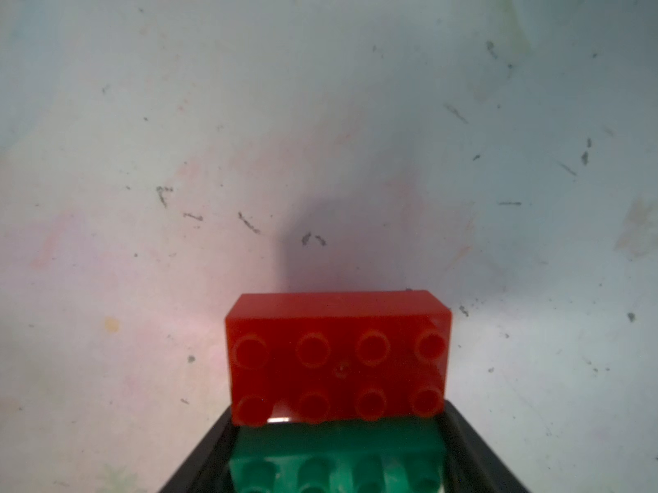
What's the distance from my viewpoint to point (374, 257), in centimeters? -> 11.3
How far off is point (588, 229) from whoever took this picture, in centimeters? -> 11.5
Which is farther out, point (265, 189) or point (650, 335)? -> point (650, 335)
